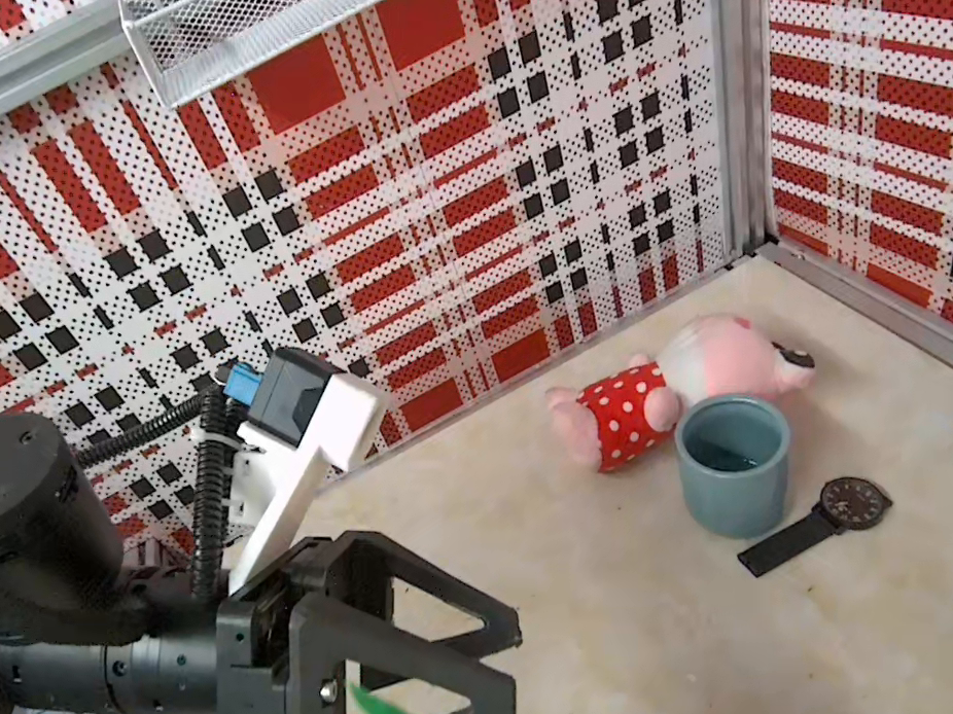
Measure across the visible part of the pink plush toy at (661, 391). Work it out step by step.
Actual span ≈ 17.8 cm
Edges: (559, 437), (772, 343)
Span in pixels = √((772 - 559)² + (437 - 343)²) = 233 px
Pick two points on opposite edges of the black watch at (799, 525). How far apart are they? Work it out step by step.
Actual span ≈ 10.6 cm
Edges: (744, 550), (881, 490)
Span in pixels = √((881 - 744)² + (550 - 490)²) = 150 px
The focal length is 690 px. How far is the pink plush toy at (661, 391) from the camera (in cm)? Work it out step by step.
Distance from the camera = focal length · actual span / span in pixels = 690 · 17.8 / 233 = 52.7 cm
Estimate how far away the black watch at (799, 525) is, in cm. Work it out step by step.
Distance from the camera = focal length · actual span / span in pixels = 690 · 10.6 / 150 = 48.8 cm
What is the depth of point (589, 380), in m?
0.699
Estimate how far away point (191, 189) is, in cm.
58.4
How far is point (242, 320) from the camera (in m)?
0.657
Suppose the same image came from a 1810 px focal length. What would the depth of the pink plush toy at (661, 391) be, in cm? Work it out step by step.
Distance from the camera = focal length · actual span / span in pixels = 1810 · 17.8 / 233 = 138.3 cm
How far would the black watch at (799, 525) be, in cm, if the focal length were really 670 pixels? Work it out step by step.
Distance from the camera = focal length · actual span / span in pixels = 670 · 10.6 / 150 = 47.3 cm
